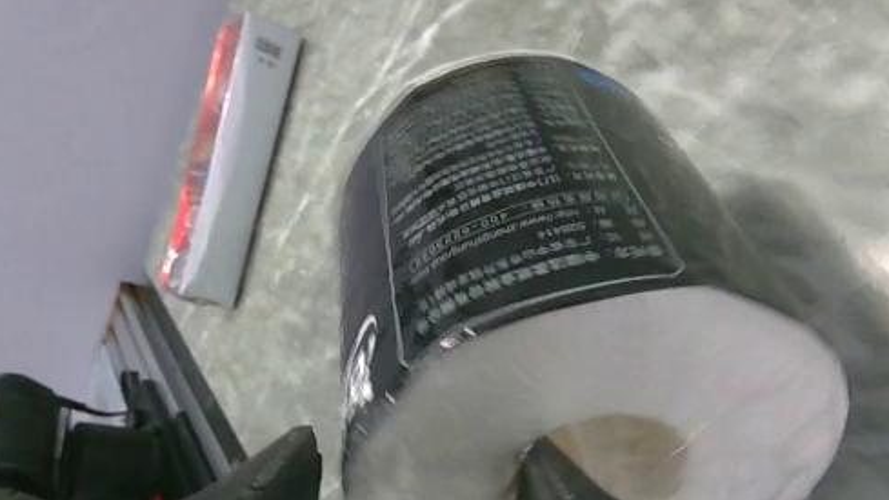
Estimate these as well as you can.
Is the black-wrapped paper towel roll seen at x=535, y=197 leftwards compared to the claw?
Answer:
no
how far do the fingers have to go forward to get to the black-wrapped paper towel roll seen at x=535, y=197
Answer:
Still 28 millimeters.
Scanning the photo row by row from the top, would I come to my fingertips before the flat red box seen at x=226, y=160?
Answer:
No.
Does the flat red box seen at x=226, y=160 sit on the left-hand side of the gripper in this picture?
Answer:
yes
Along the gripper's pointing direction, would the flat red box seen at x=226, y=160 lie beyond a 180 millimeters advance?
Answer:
yes
